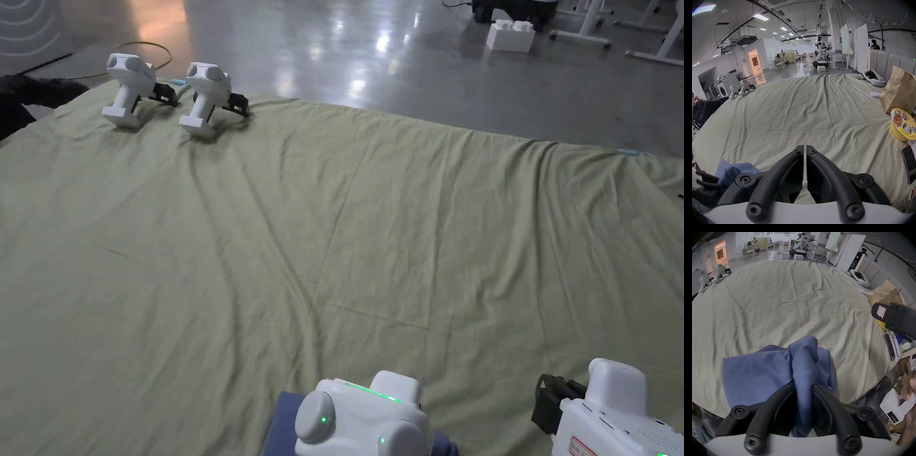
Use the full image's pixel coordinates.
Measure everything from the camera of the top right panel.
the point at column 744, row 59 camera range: 486.7 centimeters
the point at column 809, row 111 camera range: 40.3 centimeters
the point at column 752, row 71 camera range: 563.7 centimeters
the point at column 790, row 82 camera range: 79.9 centimeters
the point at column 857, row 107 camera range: 37.3 centimeters
